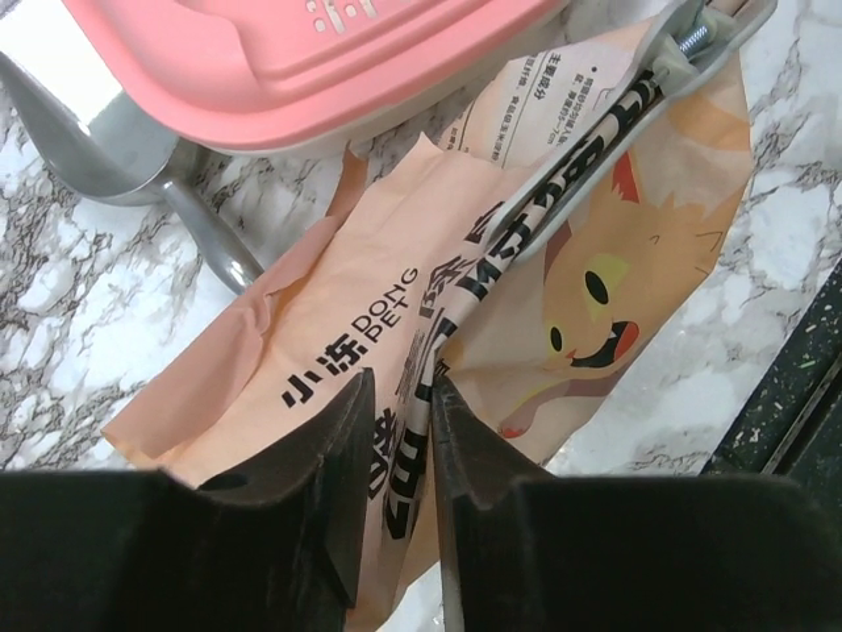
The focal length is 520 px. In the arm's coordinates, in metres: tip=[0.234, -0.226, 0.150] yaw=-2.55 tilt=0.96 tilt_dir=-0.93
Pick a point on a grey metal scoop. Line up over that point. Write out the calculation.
Grey metal scoop: pixel (112, 154)
Where the gripper would land: (402, 387)
Offset right in the image ~ -0.190 m
Offset up in the image ~ 0.132 m
Image right, in the arm's axes = (cos(yaw), sin(yaw)) = (cos(-2.55), sin(-2.55)) = (-0.830, -0.558)
Image up, in the arm's axes = (-sin(yaw), cos(yaw)) = (0.558, -0.830)
Move = offset right * image right + offset up * image up = -0.190 * (-0.830, -0.558) + 0.132 * (0.558, -0.830) = (0.231, -0.004) m
Goal = tip + move = (0.234, -0.226) + (0.231, -0.004) = (0.465, -0.230) m
Length of the move = sqrt(0.231**2 + (-0.004)**2) = 0.231 m
Lined up before the move (within 0.02 m)? 0.231 >= 0.02, so no
